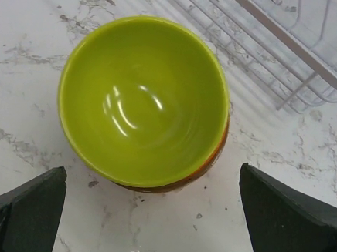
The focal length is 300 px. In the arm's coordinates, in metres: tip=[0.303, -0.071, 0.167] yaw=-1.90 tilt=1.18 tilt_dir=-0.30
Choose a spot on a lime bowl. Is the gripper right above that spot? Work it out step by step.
Lime bowl: at (143, 99)
Spot straight below the gripper: (158, 186)
Offset right in the image ~ -0.012 m
Offset up in the image ~ 0.068 m
Image right, in the arm's axes = (cos(yaw), sin(yaw)) = (cos(-1.90), sin(-1.90)) = (-0.323, -0.946)
Image up, in the arm's axes = (-sin(yaw), cos(yaw)) = (0.946, -0.323)
Move = offset right * image right + offset up * image up = -0.012 * (-0.323, -0.946) + 0.068 * (0.946, -0.323) = (0.068, -0.011) m
New position = tip + move = (0.303, -0.071) + (0.068, -0.011) = (0.371, -0.082) m
Length of the move = sqrt(0.068**2 + (-0.011)**2) = 0.069 m
Lined up (within 0.02 m)? 0.069 >= 0.02, so no
